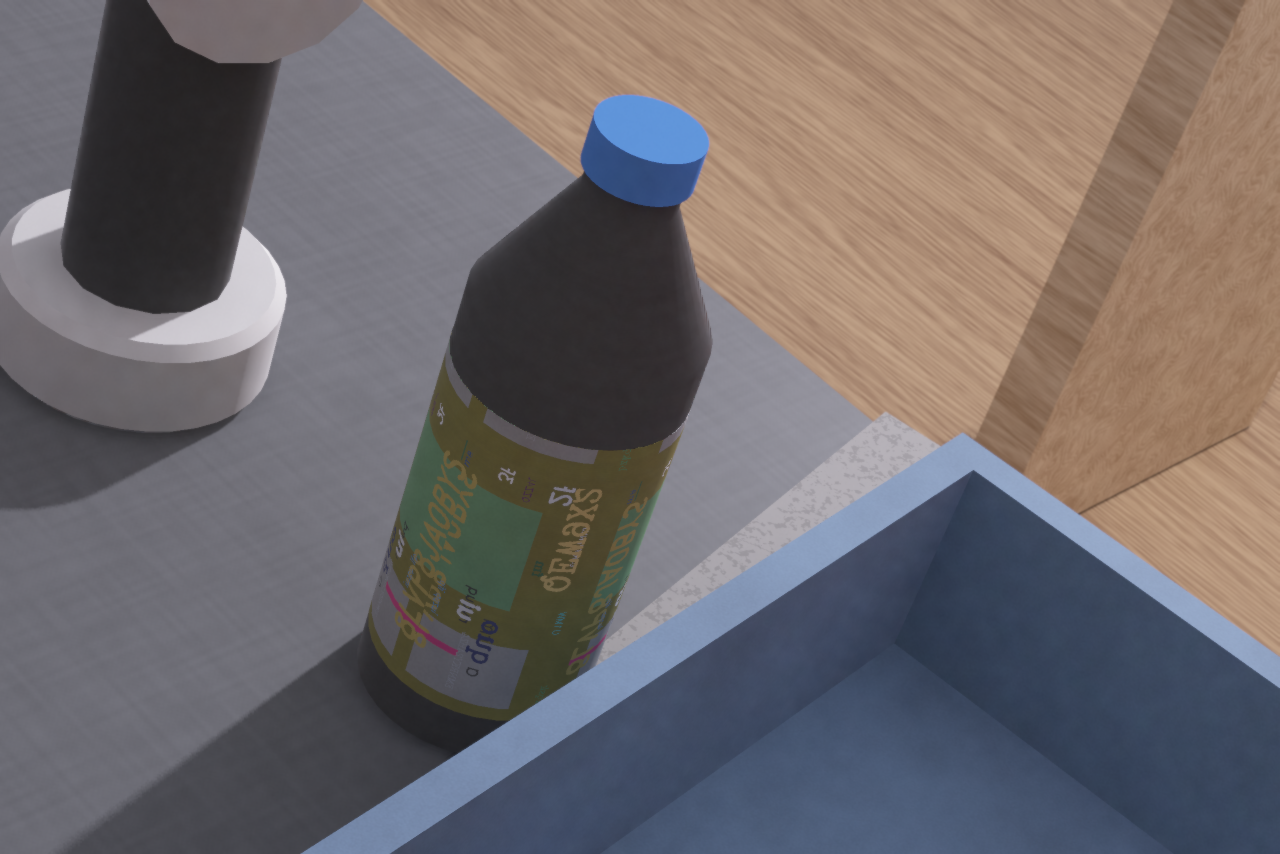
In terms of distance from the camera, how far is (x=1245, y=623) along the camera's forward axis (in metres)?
2.205

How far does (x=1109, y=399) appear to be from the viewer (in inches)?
84.37

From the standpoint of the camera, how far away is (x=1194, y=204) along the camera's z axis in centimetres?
202.1

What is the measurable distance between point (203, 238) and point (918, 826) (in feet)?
0.898

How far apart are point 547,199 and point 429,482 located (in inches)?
11.56

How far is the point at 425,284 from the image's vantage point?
959mm

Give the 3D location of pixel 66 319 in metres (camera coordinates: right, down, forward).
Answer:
(-0.171, -0.032, 0.834)

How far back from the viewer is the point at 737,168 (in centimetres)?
252.8

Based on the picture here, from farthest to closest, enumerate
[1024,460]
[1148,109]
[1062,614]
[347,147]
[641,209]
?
1. [1024,460]
2. [1148,109]
3. [347,147]
4. [1062,614]
5. [641,209]

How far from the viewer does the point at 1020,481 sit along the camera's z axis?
0.829 meters

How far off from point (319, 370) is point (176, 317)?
0.229ft

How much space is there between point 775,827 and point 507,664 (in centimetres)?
9.4

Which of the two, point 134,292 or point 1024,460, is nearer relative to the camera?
point 134,292

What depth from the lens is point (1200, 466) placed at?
236.0 cm

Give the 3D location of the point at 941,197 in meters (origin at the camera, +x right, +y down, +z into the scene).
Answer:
(0.280, -0.213, 2.589)

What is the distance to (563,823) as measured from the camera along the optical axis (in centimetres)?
72.6

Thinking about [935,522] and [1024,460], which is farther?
[1024,460]

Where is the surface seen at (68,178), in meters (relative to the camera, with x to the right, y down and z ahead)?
(-0.194, -0.085, 0.949)

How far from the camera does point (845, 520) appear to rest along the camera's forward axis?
790mm

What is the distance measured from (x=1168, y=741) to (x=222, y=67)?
336 millimetres

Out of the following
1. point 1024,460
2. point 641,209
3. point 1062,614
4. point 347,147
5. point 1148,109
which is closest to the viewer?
point 641,209

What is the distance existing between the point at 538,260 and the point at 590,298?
17mm

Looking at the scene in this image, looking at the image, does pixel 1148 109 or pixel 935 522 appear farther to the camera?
pixel 1148 109
